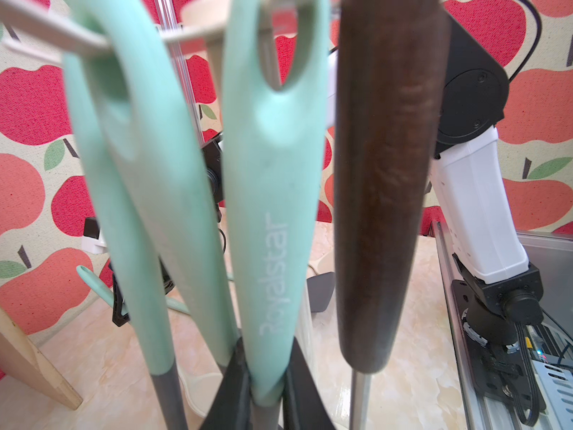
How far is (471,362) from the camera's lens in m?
0.38

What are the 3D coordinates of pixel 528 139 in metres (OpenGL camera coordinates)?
(0.482, 0.142, -0.524)

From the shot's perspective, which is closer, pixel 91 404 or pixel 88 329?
pixel 91 404

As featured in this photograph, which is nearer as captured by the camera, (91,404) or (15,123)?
(91,404)

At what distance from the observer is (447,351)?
40.2 centimetres

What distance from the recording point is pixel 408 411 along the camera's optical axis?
0.34m

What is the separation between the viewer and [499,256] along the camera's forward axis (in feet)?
0.94

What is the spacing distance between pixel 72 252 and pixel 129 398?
335mm

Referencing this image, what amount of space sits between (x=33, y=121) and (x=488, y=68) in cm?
68.3

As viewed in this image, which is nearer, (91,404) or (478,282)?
(478,282)

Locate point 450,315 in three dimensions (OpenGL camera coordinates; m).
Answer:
(0.286, -0.166, -0.453)

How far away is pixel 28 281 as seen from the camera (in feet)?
1.43

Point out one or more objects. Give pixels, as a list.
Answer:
- dark wooden handle [386,187]
- mint-handled spatula [273,223]

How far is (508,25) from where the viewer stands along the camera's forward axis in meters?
0.46

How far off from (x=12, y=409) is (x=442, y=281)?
2.574ft

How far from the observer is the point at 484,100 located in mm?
184

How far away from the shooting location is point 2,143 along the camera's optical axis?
1.274 ft

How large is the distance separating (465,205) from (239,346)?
0.27 meters
